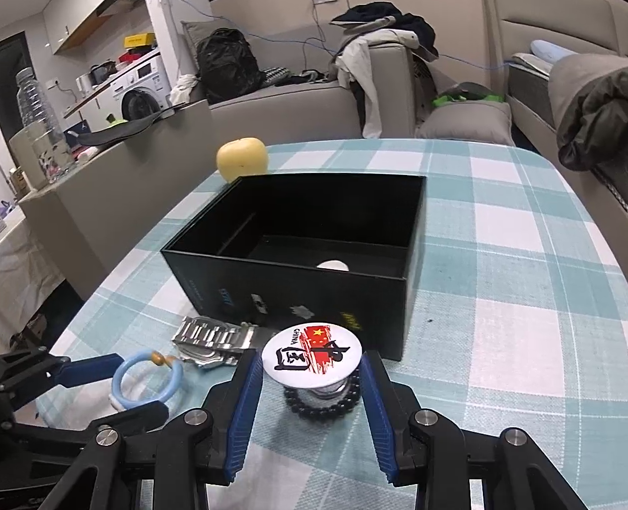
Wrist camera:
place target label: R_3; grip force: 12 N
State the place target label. The place target label is R_3.
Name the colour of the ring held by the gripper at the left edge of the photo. The ring at the left is light blue.
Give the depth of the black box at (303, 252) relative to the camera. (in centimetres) 29.1
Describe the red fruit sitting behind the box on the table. The fruit-like object behind the box is pale yellow, not red.
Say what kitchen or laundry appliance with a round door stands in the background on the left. A white washing machine stands in the background on the left.
